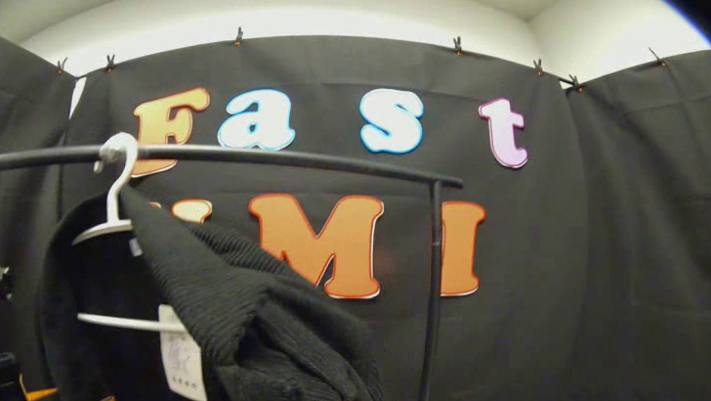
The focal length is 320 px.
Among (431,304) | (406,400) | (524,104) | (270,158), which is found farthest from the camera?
(524,104)

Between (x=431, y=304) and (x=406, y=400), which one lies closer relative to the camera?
(x=431, y=304)

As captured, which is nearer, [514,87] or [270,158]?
[270,158]

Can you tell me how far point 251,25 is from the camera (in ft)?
3.342

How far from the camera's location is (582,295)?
2.961 feet

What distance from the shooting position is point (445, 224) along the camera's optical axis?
901 millimetres

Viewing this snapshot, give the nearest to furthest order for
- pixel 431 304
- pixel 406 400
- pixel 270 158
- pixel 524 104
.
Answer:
pixel 270 158, pixel 431 304, pixel 406 400, pixel 524 104

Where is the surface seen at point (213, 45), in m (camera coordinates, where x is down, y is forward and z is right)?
(-0.706, 0.963, -0.505)

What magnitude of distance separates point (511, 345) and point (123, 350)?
1088 mm

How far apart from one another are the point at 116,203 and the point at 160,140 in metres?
0.797

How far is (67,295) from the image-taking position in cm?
19.7

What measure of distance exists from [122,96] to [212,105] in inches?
17.15

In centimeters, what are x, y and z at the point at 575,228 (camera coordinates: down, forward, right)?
(6.8, 94.6, 82.6)

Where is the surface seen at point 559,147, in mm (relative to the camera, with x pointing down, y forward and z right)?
(-274, 1001, 783)

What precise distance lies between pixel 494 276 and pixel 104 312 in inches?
38.83

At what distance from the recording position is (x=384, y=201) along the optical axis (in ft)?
2.894

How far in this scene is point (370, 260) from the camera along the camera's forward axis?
845 mm

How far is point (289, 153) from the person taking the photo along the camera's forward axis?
12.96 inches

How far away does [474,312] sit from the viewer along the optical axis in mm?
870

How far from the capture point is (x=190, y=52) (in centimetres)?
95.3

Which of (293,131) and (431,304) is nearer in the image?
(431,304)

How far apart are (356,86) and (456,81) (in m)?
0.364

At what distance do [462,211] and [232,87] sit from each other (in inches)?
34.02
